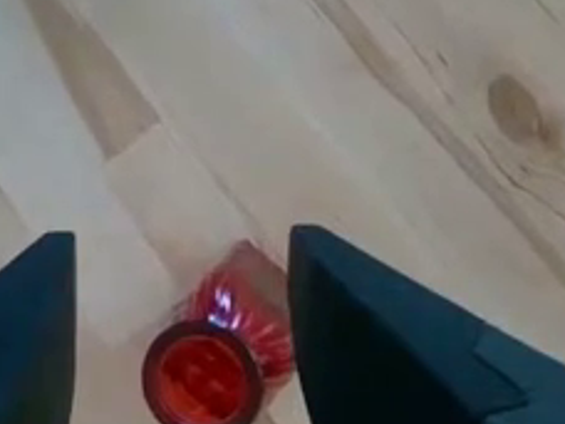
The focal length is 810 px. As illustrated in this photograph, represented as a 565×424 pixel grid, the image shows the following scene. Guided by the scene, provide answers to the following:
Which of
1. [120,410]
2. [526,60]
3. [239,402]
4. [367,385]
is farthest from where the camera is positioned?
[120,410]

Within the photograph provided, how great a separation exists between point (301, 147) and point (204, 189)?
0.150ft

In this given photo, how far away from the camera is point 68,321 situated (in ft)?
0.285

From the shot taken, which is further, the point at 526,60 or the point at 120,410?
the point at 120,410

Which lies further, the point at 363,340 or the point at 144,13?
the point at 144,13

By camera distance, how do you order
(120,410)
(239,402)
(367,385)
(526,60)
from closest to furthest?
(367,385) → (239,402) → (526,60) → (120,410)

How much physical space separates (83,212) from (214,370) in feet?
0.467

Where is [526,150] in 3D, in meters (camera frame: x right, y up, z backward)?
(0.094, 0.026, -0.345)

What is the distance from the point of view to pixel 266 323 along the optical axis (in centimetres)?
28.7

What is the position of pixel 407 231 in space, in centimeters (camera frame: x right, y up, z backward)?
(4.9, -0.7, -35.1)

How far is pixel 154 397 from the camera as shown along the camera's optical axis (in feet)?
0.824

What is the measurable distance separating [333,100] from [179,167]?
0.238 feet

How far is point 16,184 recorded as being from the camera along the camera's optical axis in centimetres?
36.9

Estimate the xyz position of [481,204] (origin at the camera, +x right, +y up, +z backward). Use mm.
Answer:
(77, 4, -348)

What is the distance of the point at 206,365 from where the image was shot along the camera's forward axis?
252 millimetres

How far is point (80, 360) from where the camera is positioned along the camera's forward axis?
368 millimetres

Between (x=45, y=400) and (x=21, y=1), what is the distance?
32.9 cm

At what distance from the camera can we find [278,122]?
35.6 centimetres

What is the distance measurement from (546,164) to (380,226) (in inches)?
2.66

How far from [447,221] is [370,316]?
27.2 cm

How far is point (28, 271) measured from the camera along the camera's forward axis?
0.087 meters

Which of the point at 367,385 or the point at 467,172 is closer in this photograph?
the point at 367,385

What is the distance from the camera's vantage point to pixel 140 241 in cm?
36.4
